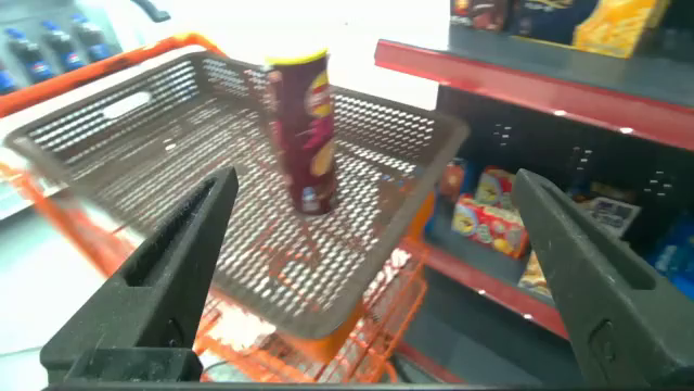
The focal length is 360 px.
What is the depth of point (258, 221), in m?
0.46
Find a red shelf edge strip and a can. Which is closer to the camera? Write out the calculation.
Red shelf edge strip: at (652, 120), depth ~ 41.6 cm
Can: at (299, 97), depth ~ 33.9 cm
Comparison: 33.9 < 41.6
Closer to the camera: can
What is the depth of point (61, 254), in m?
1.50
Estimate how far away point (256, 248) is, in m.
0.43
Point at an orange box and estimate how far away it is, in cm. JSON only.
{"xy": [490, 224], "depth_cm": 73.0}
